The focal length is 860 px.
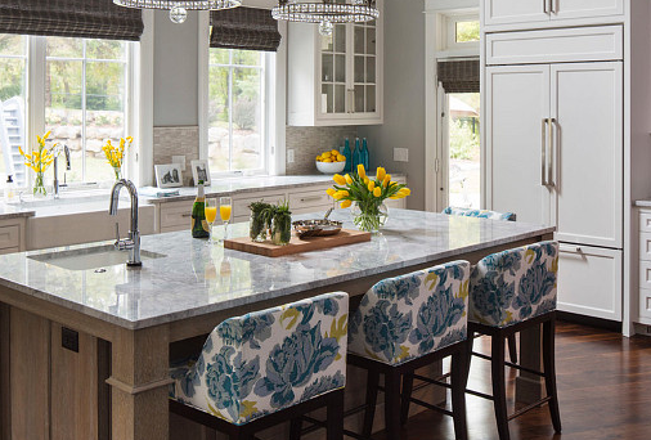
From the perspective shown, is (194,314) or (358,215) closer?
(194,314)

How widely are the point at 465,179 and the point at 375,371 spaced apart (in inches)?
170

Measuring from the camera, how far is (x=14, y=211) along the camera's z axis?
505 centimetres

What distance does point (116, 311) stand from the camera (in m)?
2.75

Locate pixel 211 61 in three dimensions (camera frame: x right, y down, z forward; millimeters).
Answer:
(-906, -1266, 6856)

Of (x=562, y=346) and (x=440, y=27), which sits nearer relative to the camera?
(x=562, y=346)

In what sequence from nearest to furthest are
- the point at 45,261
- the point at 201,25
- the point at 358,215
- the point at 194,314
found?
the point at 194,314, the point at 45,261, the point at 358,215, the point at 201,25

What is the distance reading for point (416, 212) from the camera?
4994mm

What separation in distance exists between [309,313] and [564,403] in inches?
85.1

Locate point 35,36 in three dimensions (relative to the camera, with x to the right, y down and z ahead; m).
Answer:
(-1.93, -1.22, 5.78)

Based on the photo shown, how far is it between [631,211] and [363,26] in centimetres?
311

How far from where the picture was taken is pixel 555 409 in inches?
160

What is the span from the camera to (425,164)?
7.60 meters

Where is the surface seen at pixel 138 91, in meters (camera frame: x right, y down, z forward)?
(-1.36, -0.93, 6.30)

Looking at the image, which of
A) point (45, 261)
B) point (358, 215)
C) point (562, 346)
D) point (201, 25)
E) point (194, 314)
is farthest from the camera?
point (201, 25)

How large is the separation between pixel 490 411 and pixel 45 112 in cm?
359

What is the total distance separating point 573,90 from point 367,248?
2.69m

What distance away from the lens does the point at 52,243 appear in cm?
521

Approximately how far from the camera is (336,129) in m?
7.92

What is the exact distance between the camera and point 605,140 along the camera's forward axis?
5.72 meters

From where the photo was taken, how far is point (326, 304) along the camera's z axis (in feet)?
9.58

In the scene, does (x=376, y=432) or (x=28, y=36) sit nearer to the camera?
(x=376, y=432)

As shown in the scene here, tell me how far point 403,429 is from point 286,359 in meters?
1.53
